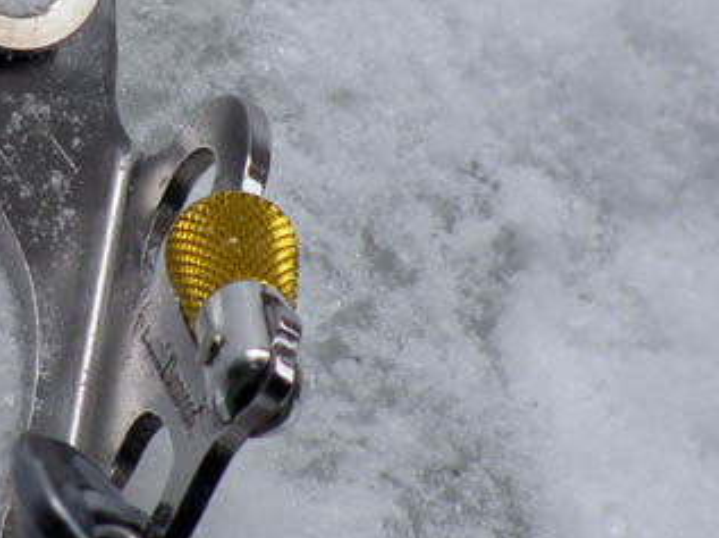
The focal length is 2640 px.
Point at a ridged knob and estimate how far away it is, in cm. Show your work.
Location: (230, 248)
Endpoints: (166, 266), (293, 232)
Size in pixels = √((293 − 166)² + (266 − 232)²) = 131 px
True size ≈ 1.3 cm
Distance from the camera = focal length × true size ÷ size in pixels = 2640 × 1.3 ÷ 131 = 26.2 cm
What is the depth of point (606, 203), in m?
0.307
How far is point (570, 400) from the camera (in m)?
0.296
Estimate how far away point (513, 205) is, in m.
0.303
